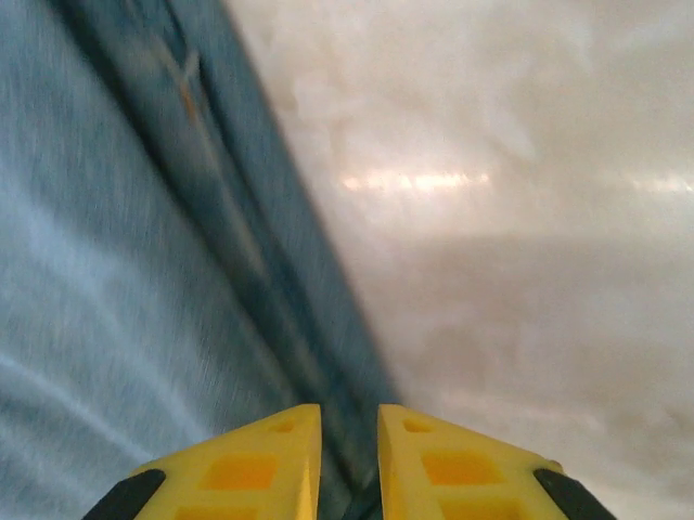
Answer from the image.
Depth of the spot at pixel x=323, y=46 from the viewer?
4.8 inches
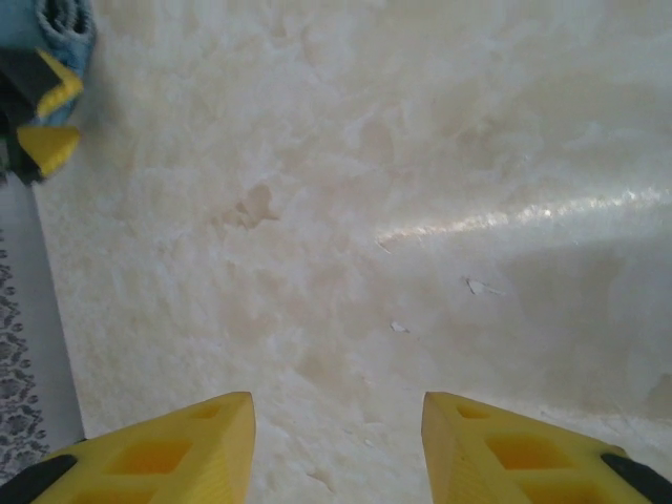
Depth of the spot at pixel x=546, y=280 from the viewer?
6.7 inches
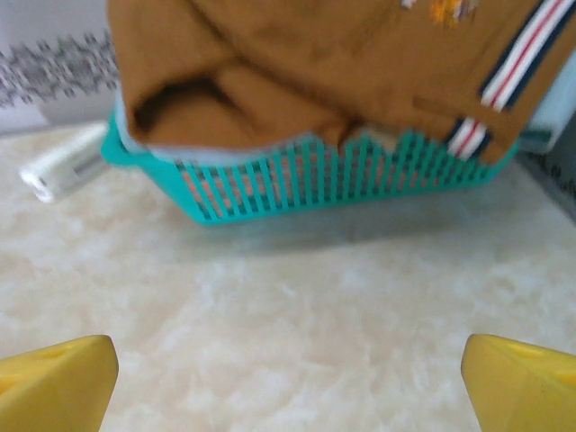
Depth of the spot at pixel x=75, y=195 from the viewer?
15.2 inches
